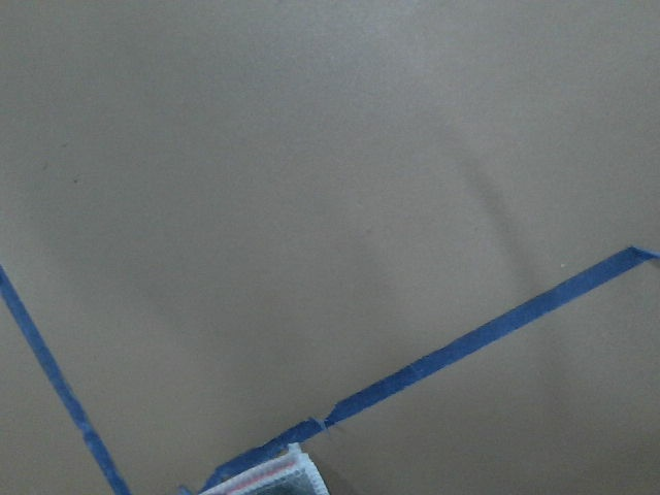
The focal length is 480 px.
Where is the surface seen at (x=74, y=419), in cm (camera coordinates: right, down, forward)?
(-15.4, 10.4, 28.5)

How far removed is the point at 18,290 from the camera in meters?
0.287

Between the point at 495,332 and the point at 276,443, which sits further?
the point at 276,443

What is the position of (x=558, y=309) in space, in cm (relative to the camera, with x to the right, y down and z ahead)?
(11.4, 3.2, 23.9)

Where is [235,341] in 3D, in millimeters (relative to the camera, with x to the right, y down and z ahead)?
(-54, 54, 267)

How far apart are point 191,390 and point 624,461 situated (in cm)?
23.0

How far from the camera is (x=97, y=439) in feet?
0.928

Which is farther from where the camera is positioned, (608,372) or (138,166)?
(138,166)

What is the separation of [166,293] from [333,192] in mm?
112

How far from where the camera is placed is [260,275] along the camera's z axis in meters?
0.263

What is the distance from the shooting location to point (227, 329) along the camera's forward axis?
267mm

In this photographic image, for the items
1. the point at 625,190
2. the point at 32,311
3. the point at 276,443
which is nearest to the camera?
the point at 625,190

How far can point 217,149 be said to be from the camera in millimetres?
264

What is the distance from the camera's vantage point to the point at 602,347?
23.6 cm

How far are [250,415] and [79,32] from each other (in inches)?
9.43

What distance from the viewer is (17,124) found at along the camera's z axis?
0.927ft

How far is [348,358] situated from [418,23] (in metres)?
0.178

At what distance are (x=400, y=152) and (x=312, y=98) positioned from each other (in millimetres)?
55

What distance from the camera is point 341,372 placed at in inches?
10.15

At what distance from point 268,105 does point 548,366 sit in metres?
0.199

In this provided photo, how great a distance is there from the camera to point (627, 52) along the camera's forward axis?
0.229 meters

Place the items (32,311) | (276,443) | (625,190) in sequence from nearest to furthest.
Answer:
(625,190) → (276,443) → (32,311)

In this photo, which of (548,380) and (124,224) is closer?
(548,380)
